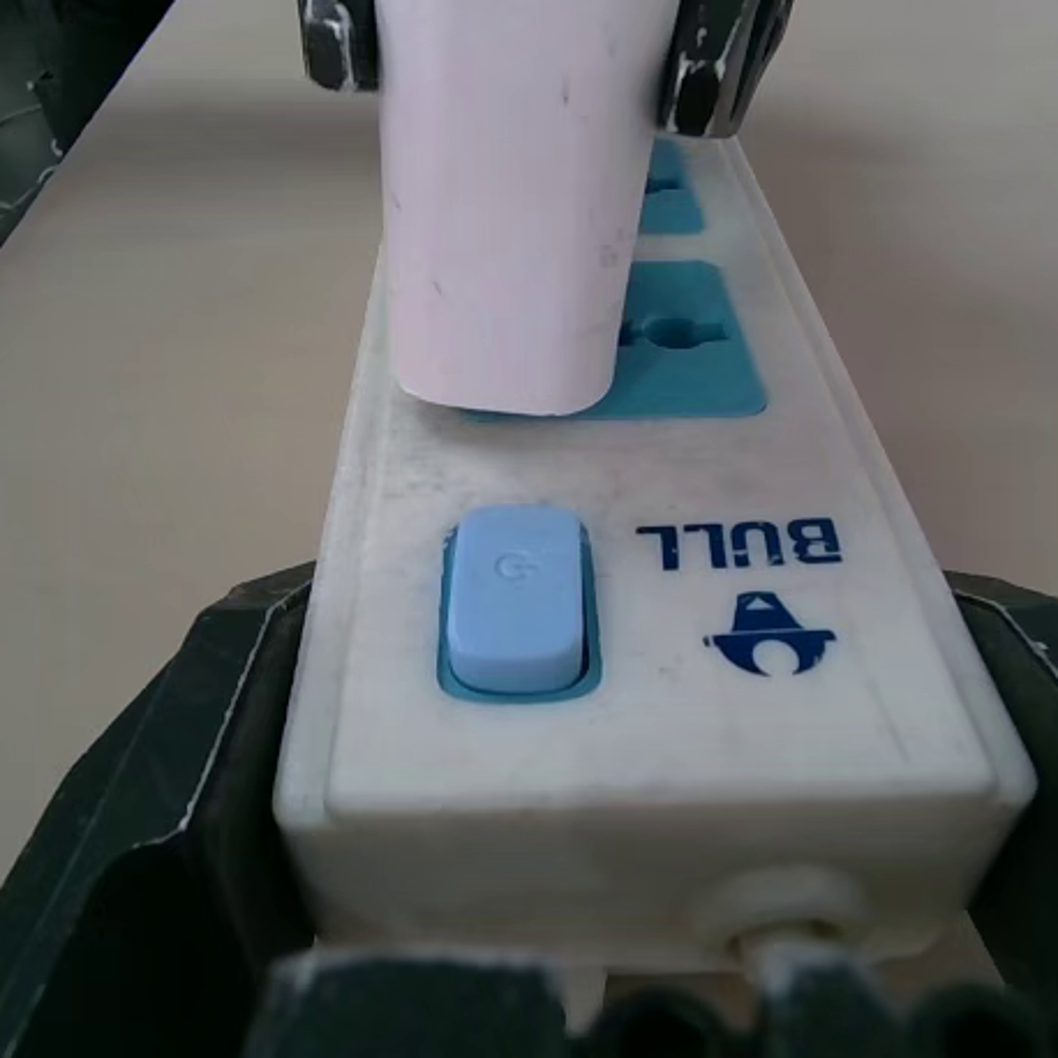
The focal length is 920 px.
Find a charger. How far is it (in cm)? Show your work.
Location: (507, 181)
Edge pixels: (382, 182), (645, 182)
Size in pixels = 645 - 382 = 263 px
Actual size ~ 2.5 cm
Distance = focal length * actual size / size in pixels = 920 * 2.5 / 263 = 8.7 cm
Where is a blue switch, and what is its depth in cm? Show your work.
Location: (511, 604)
Edge pixels: (442, 601), (592, 601)
Size in pixels = 592 - 442 = 150 px
Actual size ~ 1.2 cm
Distance = focal length * actual size / size in pixels = 920 * 1.2 / 150 = 7.4 cm
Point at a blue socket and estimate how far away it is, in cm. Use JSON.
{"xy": [689, 363], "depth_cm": 10.2}
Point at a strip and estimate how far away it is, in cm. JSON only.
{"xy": [654, 643], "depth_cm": 7.4}
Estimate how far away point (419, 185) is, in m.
0.082
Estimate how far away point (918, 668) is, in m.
0.071
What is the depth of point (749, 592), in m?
0.078
